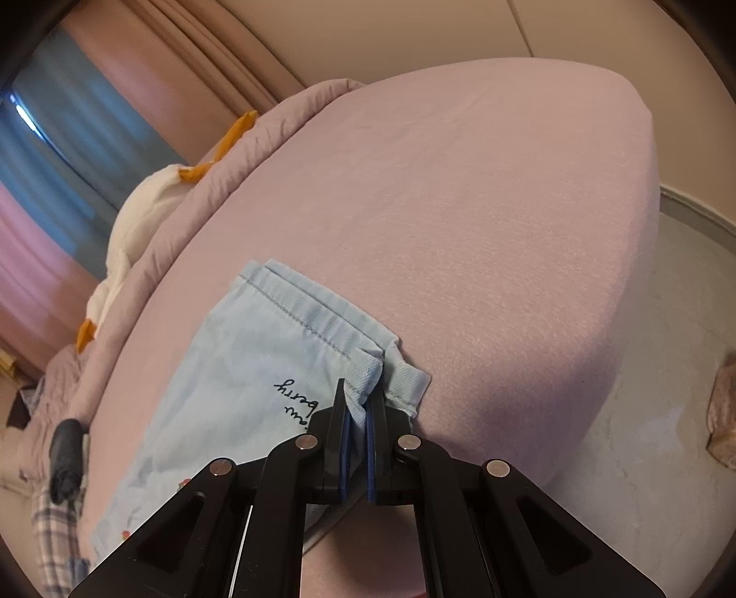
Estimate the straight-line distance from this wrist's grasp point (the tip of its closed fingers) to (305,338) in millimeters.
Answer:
39

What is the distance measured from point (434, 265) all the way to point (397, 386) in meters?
0.057

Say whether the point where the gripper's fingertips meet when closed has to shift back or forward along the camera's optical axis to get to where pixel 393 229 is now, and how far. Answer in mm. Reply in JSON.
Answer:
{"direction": "forward", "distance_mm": 21}

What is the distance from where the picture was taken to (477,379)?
0.093m

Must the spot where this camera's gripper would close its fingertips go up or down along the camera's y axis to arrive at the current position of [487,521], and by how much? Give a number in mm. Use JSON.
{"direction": "down", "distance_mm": 17}

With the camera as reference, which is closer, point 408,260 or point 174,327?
point 408,260

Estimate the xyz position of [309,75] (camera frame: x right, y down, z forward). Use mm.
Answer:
(-286, -1233, 1047)

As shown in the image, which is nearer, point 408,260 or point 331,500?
point 331,500

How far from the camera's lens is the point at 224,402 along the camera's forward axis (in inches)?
5.31

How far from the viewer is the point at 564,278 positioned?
3.55 inches

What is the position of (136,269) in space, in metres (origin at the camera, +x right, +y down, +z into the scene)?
(-0.560, -0.115, 0.523)

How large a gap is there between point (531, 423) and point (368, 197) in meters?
0.164

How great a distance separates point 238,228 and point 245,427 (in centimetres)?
26.3

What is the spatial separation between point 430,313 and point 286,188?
246 mm

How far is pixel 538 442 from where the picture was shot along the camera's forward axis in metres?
0.071

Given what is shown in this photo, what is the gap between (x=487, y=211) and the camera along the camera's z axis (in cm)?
12.4

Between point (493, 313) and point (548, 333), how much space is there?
23 millimetres

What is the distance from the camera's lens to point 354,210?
180mm

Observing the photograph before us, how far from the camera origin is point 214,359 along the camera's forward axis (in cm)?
15.2

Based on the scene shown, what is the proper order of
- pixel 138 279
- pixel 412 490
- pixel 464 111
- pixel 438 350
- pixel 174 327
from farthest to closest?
1. pixel 138 279
2. pixel 174 327
3. pixel 464 111
4. pixel 438 350
5. pixel 412 490

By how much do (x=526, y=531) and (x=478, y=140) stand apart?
0.670 feet

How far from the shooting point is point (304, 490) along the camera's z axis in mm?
64

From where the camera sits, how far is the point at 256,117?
2.184 feet

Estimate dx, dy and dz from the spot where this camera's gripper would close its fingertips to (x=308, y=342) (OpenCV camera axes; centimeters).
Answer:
(-2.8, -2.5, 0.1)

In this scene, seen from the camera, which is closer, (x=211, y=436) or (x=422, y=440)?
(x=422, y=440)

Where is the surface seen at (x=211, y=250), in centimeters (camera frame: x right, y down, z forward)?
(-20.6, -8.7, 33.3)

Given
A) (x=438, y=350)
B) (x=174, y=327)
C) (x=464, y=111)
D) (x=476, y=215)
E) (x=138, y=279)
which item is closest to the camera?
(x=438, y=350)
